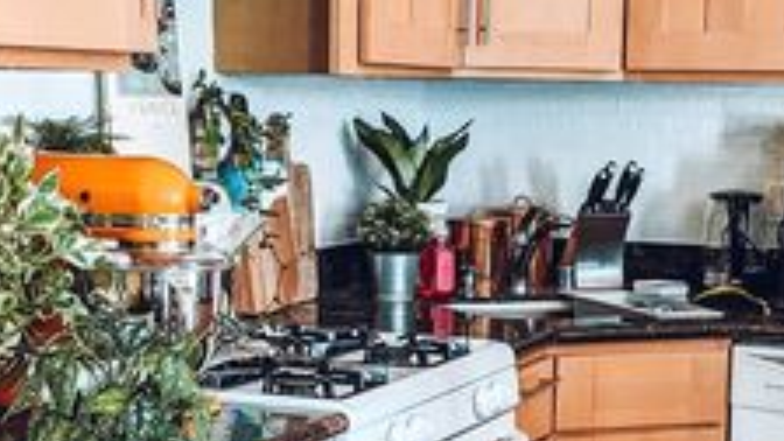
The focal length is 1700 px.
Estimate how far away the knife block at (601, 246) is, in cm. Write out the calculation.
Edge pixels: (596, 213), (596, 290)
Real size: about 18.6 cm
Size in the image = 290 - 213 = 77 px
Depth = focal length * real size / size in the image = 1700 * 18.6 / 77 = 410.6 cm
